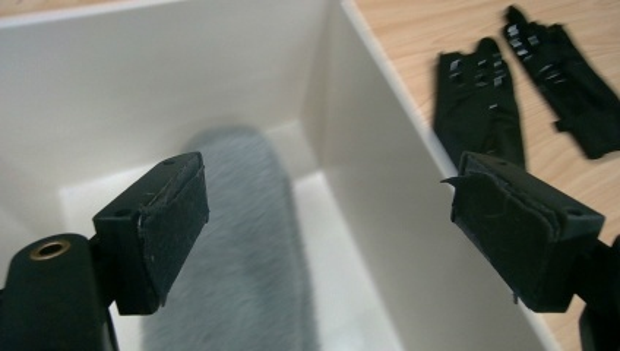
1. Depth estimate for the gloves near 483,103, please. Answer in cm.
33.2 centimetres from the camera.
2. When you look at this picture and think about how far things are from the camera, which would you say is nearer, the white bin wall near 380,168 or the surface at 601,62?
Going with the white bin wall near 380,168.
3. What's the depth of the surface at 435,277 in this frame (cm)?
Estimated at 18.7 centimetres.
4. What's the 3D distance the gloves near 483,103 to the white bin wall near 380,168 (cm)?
Estimated: 20.3 centimetres.
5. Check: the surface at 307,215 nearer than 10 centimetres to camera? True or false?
False
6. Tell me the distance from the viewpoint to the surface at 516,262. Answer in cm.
About 7.3 centimetres.
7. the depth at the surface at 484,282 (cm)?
It's roughly 15.4 centimetres from the lens.
